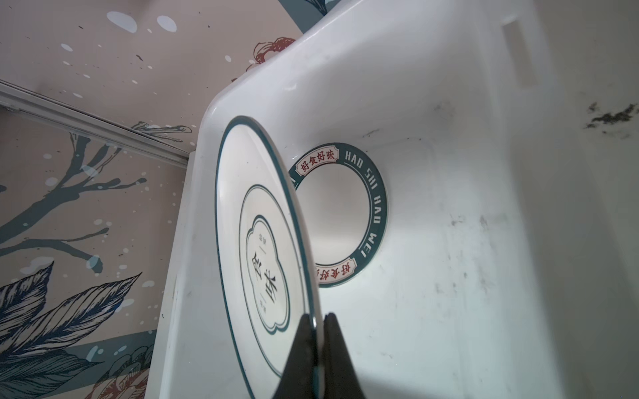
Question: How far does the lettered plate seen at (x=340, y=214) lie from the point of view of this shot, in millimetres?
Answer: 290 millimetres

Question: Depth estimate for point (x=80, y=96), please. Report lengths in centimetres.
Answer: 46 centimetres

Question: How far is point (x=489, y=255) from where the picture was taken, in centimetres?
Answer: 20 centimetres

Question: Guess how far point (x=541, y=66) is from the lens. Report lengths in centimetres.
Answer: 10 centimetres

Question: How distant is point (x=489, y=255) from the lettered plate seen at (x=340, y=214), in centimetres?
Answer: 16 centimetres

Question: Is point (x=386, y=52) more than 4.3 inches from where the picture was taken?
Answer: yes

